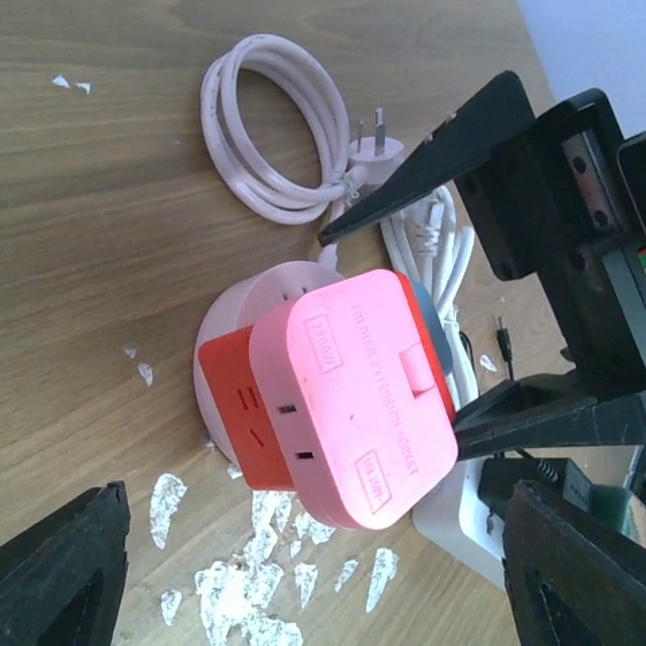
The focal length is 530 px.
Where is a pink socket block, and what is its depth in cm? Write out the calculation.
Location: (355, 407)
Endpoints: (313, 290), (397, 519)
Apparent span = √((397 − 313)² + (519 − 290)²) = 244 px
Physical span ≈ 6.4 cm
Depth = focal length × physical span ÷ apparent span = 530 × 6.4 ÷ 244 = 13.9 cm
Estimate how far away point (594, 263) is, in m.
0.17
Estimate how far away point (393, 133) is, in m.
0.38
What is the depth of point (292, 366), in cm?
12.6
